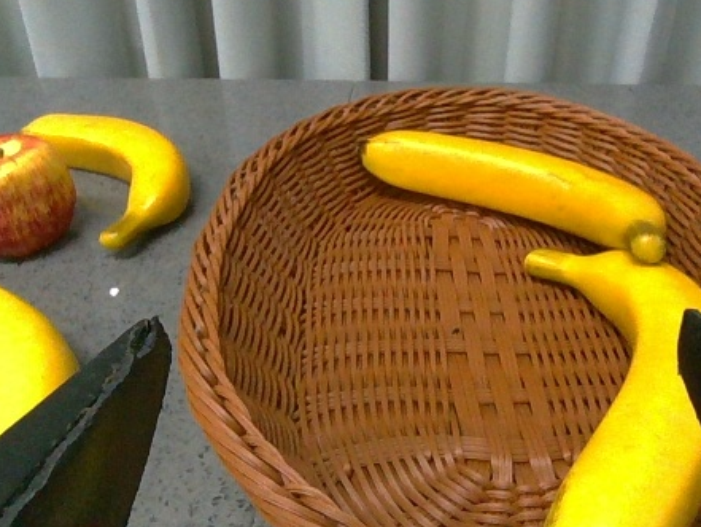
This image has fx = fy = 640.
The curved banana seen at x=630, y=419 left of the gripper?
No
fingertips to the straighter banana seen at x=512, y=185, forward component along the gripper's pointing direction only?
0.246 metres
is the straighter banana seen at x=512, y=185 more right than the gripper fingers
Yes
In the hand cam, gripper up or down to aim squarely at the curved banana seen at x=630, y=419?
Down
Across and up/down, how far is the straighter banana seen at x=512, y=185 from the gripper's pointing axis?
Right by 0.084 metres / down by 0.115 metres
